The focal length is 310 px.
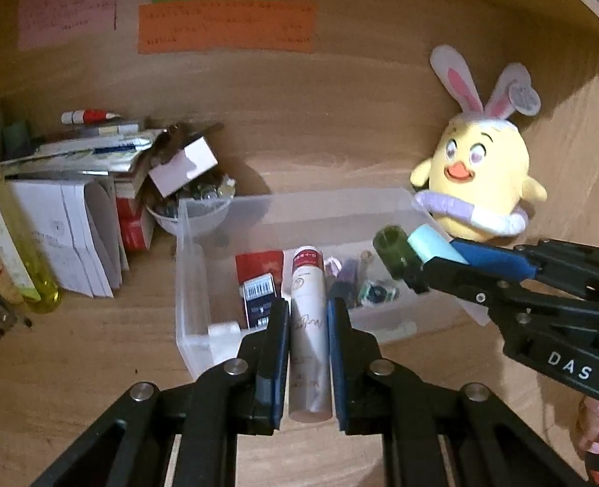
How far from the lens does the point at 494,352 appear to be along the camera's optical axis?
0.27m

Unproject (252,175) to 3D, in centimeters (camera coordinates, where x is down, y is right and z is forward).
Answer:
(-9.1, -6.4, 41.1)

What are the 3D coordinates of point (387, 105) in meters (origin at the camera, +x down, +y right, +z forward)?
(-0.190, 0.121, 0.385)

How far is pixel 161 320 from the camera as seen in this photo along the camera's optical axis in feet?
0.89

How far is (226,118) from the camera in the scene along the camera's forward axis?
1.157ft

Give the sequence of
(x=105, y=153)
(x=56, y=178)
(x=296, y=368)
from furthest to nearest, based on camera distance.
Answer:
(x=105, y=153)
(x=56, y=178)
(x=296, y=368)

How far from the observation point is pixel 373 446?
0.648ft

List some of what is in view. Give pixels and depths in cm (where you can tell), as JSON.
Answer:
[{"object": "clear plastic bin", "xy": [195, 307]}, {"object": "red cap", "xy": [308, 260], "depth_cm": 14.8}, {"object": "yellow-green spray bottle", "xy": [3, 211]}, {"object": "barcoded packet", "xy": [260, 300], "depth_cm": 24.9}]

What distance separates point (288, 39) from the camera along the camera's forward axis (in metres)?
0.30

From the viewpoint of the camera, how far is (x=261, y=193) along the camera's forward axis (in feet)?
1.41

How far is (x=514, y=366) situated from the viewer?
24.9cm

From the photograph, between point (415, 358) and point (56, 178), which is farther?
point (415, 358)

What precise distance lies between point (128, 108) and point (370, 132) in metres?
0.33

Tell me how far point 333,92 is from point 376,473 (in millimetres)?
408

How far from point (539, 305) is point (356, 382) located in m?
0.09

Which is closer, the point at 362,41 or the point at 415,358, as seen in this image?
the point at 415,358

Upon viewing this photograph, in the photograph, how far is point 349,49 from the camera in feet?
1.07

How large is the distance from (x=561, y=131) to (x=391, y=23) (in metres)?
0.27
